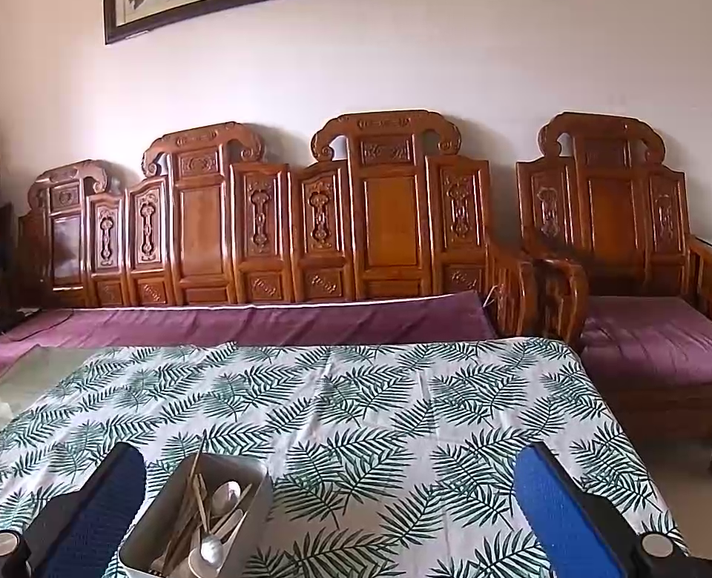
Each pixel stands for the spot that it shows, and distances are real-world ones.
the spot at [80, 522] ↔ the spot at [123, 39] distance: 207.4 cm.
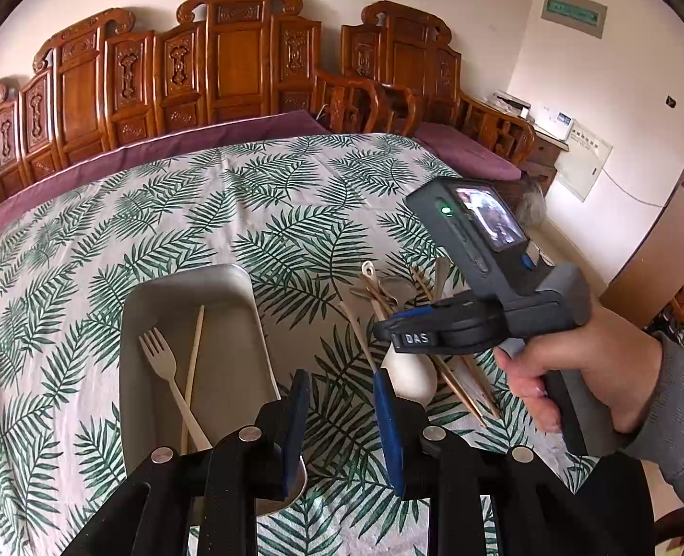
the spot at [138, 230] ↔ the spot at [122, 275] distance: 9.3 cm.
